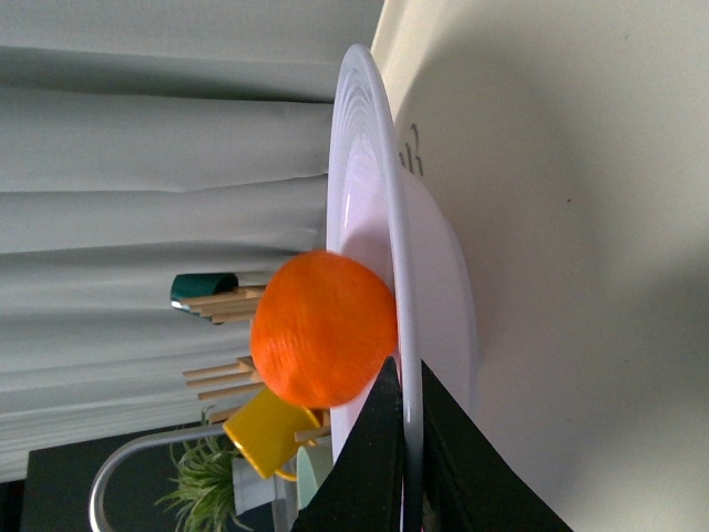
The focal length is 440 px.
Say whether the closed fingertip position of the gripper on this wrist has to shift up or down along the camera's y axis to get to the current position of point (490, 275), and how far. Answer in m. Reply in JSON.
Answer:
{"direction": "up", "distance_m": 0.021}

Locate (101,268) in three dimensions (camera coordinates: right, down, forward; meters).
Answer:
(-0.297, -0.003, 0.512)

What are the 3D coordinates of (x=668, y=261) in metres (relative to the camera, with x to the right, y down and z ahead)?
(0.061, -0.002, 0.085)

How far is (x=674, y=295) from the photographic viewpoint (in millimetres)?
85

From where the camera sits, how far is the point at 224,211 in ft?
1.31

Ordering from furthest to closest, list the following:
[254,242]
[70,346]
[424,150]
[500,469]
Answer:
[70,346] → [254,242] → [424,150] → [500,469]

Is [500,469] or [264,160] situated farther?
[264,160]

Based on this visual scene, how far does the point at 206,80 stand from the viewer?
0.927 feet

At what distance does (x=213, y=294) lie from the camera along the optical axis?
506 millimetres

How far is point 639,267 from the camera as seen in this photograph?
0.09 m

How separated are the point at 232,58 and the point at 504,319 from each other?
0.701ft

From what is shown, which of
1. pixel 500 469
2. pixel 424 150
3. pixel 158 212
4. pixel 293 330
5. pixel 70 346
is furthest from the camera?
pixel 70 346

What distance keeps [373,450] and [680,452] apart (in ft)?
0.21

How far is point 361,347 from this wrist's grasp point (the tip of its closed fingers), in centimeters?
6.8

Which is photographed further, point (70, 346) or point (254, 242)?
point (70, 346)

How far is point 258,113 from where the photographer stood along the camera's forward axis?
30.9 centimetres

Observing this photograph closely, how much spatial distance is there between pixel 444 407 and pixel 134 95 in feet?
0.96

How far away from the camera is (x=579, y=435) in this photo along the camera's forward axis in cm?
11.3

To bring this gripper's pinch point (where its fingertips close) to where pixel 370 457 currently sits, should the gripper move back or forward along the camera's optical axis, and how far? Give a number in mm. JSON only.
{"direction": "back", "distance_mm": 31}

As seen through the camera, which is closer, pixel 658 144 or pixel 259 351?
pixel 658 144

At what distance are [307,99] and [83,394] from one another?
102.7 centimetres

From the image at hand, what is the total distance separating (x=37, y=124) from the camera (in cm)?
27.3

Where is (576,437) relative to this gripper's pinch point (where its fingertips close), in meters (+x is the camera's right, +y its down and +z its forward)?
(0.050, 0.021, 0.014)

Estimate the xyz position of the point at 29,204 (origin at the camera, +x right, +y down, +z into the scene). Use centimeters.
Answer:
(-25.6, -5.3, 34.3)

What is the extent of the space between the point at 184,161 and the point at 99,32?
104 millimetres

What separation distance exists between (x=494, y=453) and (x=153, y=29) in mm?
253

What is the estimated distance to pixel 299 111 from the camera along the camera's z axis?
0.32 metres
